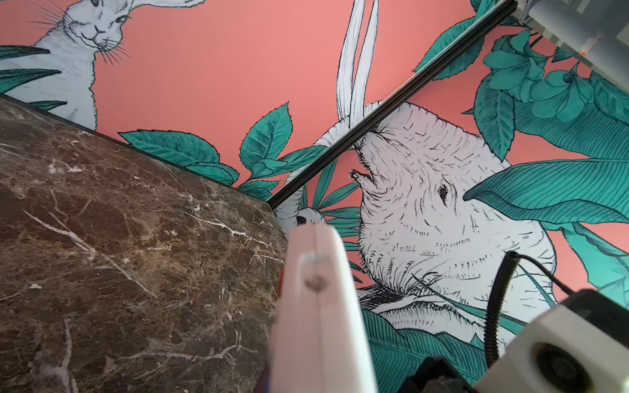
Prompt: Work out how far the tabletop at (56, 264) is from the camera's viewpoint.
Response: approximately 29.0 cm

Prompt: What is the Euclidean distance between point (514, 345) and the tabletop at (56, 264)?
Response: approximately 40.9 cm

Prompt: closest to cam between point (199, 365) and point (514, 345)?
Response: point (514, 345)

